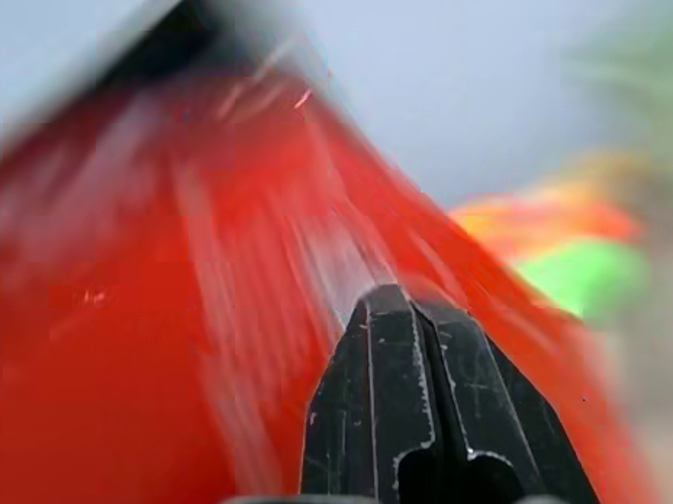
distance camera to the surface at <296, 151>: 160 millimeters
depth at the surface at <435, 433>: 61 millimeters
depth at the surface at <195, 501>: 129 millimeters
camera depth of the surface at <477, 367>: 71 millimeters
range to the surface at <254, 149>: 167 millimeters
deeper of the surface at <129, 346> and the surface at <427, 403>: the surface at <129, 346>
